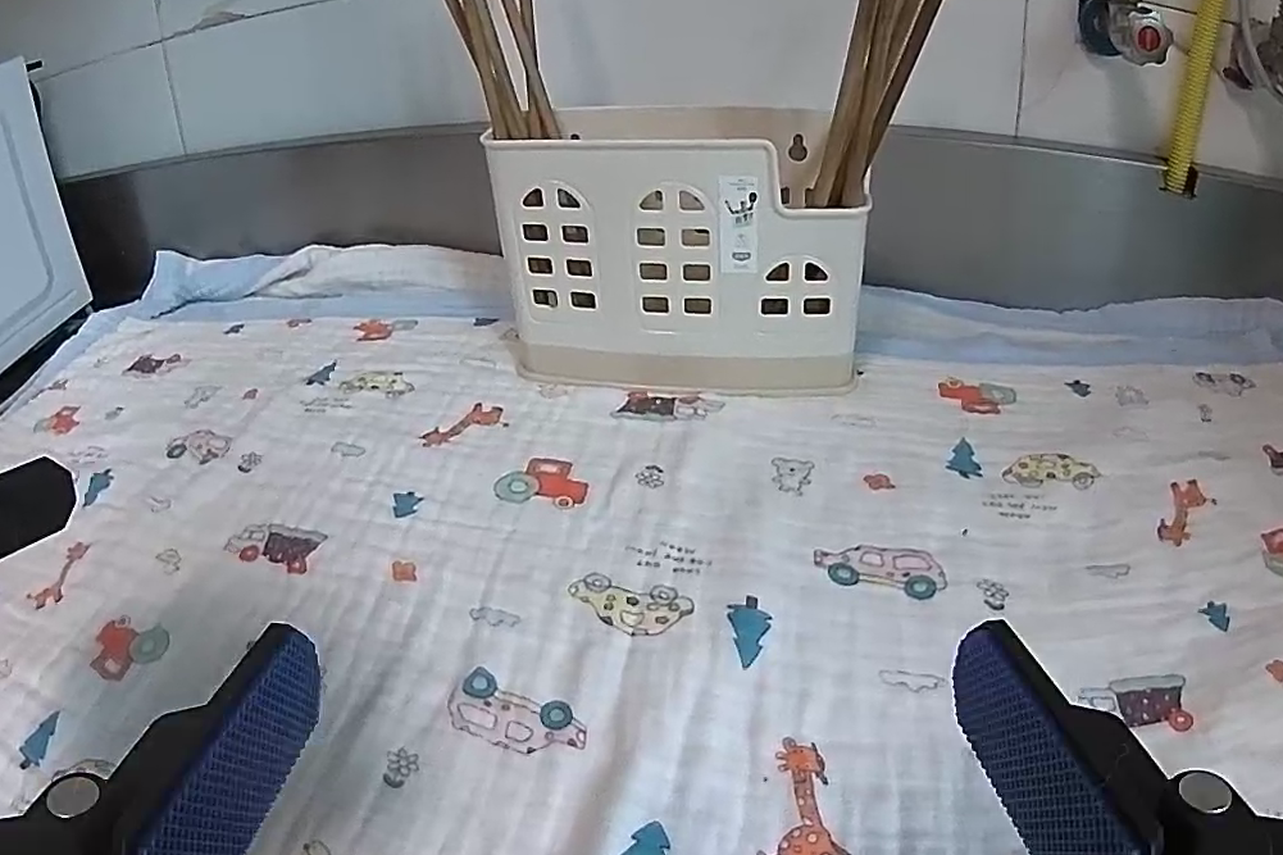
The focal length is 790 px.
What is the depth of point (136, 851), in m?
0.059
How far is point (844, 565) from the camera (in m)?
0.318
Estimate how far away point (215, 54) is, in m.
0.531
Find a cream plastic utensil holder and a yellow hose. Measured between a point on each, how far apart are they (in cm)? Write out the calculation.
Cream plastic utensil holder: at (665, 263), depth ≈ 39.2 cm
Yellow hose: at (1178, 153), depth ≈ 41.9 cm
Gap across the image ≈ 36.6 cm
Depth gap = 41.9 - 39.2 = 2.7 cm
Distance = √(gap across the image² + depth gap²) = √(36.6² + 2.7²) = 36.7 cm
